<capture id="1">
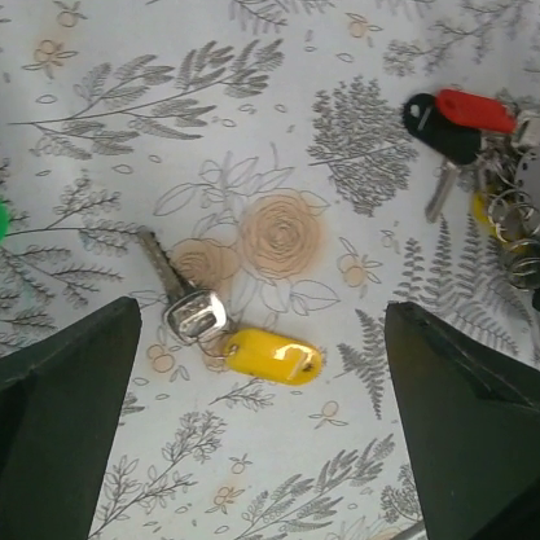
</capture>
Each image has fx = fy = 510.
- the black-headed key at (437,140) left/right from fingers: 0.085 m to the right
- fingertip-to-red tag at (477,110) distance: 0.171 m
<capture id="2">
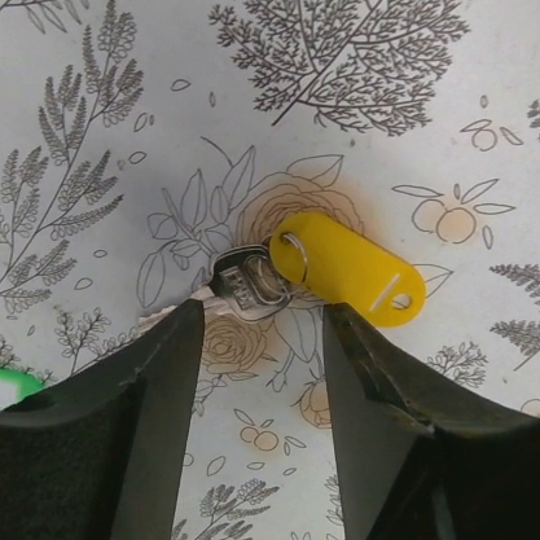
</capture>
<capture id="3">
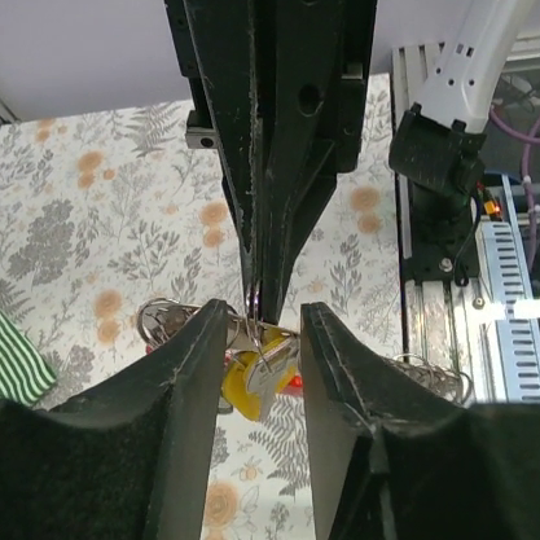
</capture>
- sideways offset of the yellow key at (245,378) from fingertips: 0.006 m to the left
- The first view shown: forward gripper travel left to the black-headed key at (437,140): 0.118 m
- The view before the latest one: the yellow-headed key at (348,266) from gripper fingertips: 0.029 m
